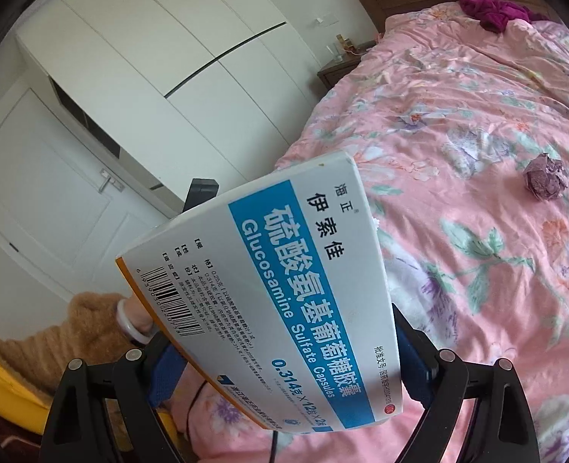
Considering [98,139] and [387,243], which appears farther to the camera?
[98,139]

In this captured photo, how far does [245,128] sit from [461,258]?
53.92 inches

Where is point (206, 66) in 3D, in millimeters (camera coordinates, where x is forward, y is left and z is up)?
(1071, 459, 975)

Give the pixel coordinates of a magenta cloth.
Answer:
(490,3)

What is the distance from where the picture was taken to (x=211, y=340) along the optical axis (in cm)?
7.6

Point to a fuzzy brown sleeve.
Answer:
(56,334)

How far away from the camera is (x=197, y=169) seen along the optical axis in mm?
1164

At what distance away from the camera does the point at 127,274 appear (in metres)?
0.070

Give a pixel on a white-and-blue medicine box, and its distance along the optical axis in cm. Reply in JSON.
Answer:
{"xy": [284, 285], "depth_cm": 6.6}

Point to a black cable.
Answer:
(274, 438)

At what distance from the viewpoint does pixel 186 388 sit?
24.8cm

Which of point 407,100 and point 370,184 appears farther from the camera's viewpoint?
point 407,100

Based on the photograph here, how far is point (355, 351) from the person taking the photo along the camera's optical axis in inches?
2.88

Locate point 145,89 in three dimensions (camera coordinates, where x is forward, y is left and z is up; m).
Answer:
(0.886, 0.710, 0.736)

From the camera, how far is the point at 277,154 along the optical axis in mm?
1497

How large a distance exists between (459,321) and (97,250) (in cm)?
180.6

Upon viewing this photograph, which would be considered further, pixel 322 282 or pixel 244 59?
pixel 244 59

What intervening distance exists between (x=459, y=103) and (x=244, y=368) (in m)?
0.549

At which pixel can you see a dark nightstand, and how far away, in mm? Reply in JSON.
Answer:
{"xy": [338, 68], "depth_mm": 1276}

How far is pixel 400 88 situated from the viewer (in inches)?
20.18

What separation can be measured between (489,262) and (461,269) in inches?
1.32

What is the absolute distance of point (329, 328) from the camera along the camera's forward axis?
7.0 cm
